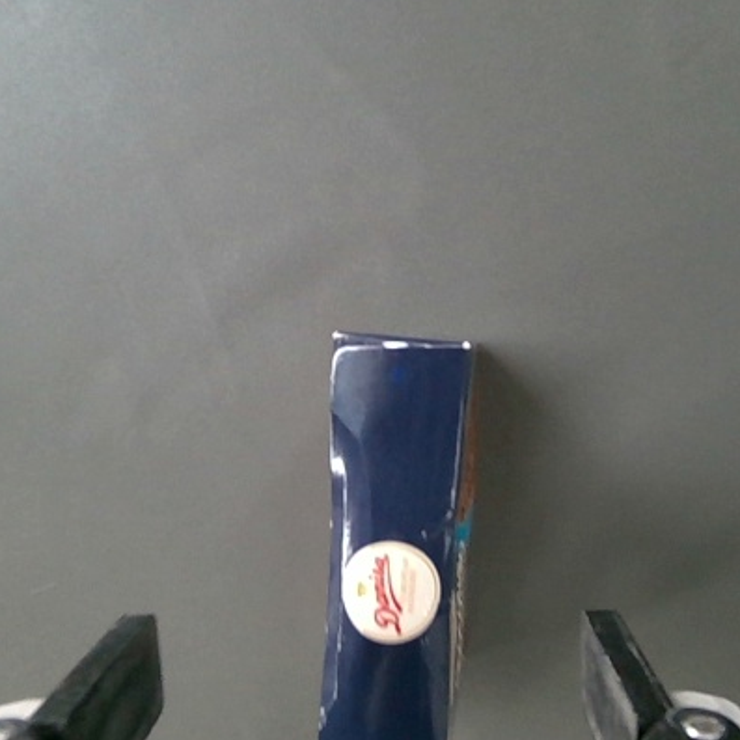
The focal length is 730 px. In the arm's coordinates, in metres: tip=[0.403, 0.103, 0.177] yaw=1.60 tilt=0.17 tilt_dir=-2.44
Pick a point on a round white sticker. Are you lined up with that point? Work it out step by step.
Round white sticker: at (388, 580)
Going straight down, the gripper lands at: (388, 563)
Error right in the image: about 0.000 m
Error up in the image: about -0.005 m
Image right, in the arm's axes = (cos(yaw), sin(yaw)) = (cos(1.60), sin(1.60)) = (-0.029, 1.000)
Image up, in the arm's axes = (-sin(yaw), cos(yaw)) = (-1.000, -0.029)
Move = error right * image right + error up * image up = 0.000 * (-0.029, 1.000) + (-0.005) * (-1.000, -0.029) = (0.005, 0.000) m
New position = tip + move = (0.403, 0.103) + (0.005, 0.000) = (0.408, 0.103) m
Length of the move = sqrt(0.005^2 + 0.000^2) = 0.005 m
Lined up (within 0.02 m)? 0.005 < 0.02, so yes
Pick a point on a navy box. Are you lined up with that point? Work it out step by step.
Navy box: at (401, 394)
Going straight down, the gripper lands at: (388, 563)
Error right in the image: about 0.004 m
Error up in the image: about 0.048 m
Image right, in the arm's axes = (cos(yaw), sin(yaw)) = (cos(1.60), sin(1.60)) = (-0.029, 1.000)
Image up, in the arm's axes = (-sin(yaw), cos(yaw)) = (-1.000, -0.029)
Move = error right * image right + error up * image up = 0.004 * (-0.029, 1.000) + 0.048 * (-1.000, -0.029) = (-0.048, 0.003) m
New position = tip + move = (0.403, 0.103) + (-0.048, 0.003) = (0.355, 0.106) m
Length of the move = sqrt((-0.048)^2 + 0.003^2) = 0.048 m
Lined up (within 0.02 m)? 0.048 >= 0.02, so no
